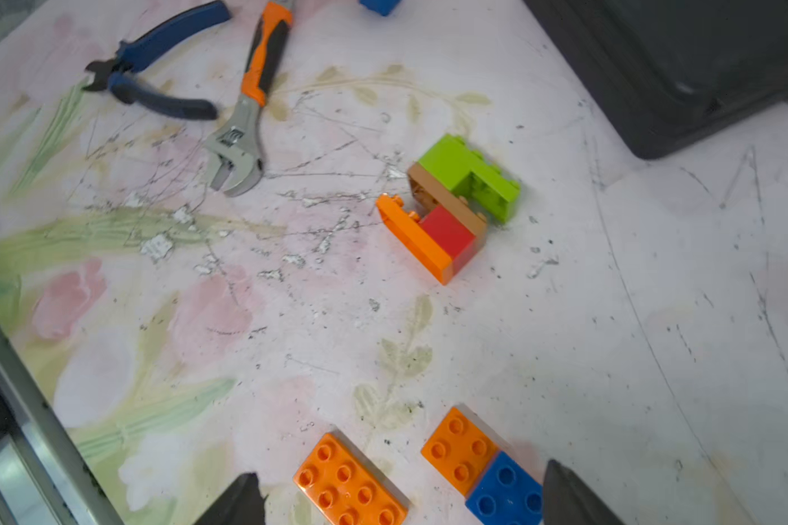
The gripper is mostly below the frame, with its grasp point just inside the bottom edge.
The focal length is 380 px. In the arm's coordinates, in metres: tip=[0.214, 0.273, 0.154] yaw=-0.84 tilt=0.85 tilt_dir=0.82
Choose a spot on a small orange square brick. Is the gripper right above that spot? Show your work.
Small orange square brick: at (454, 453)
Spot straight below the gripper: (424, 463)
Offset right in the image ~ 0.018 m
Offset up in the image ~ 0.005 m
Image right, in the arm's axes = (cos(yaw), sin(yaw)) = (cos(-0.84), sin(-0.84)) = (0.667, -0.745)
Image up, in the arm's axes = (-sin(yaw), cos(yaw)) = (0.745, 0.667)
Move = offset right * image right + offset up * image up = 0.018 * (0.667, -0.745) + 0.005 * (0.745, 0.667) = (0.016, -0.010) m
New position = tip + move = (0.214, 0.273) + (0.016, -0.010) = (0.230, 0.263) m
Distance to move = sqrt(0.016**2 + (-0.010)**2) = 0.019 m
Lined up (within 0.02 m)? 0.019 < 0.02, so yes
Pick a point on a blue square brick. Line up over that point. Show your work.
Blue square brick: at (505, 502)
Spot straight below the gripper: (424, 463)
Offset right in the image ~ 0.040 m
Offset up in the image ~ -0.015 m
Image right, in the arm's axes = (cos(yaw), sin(yaw)) = (cos(-0.84), sin(-0.84)) = (0.667, -0.745)
Image up, in the arm's axes = (-sin(yaw), cos(yaw)) = (0.745, 0.667)
Move = offset right * image right + offset up * image up = 0.040 * (0.667, -0.745) + (-0.015) * (0.745, 0.667) = (0.016, -0.040) m
New position = tip + move = (0.214, 0.273) + (0.016, -0.040) = (0.230, 0.233) m
Distance to move = sqrt(0.016**2 + (-0.040)**2) = 0.043 m
Lined up already (within 0.02 m)? 0.043 >= 0.02, so no
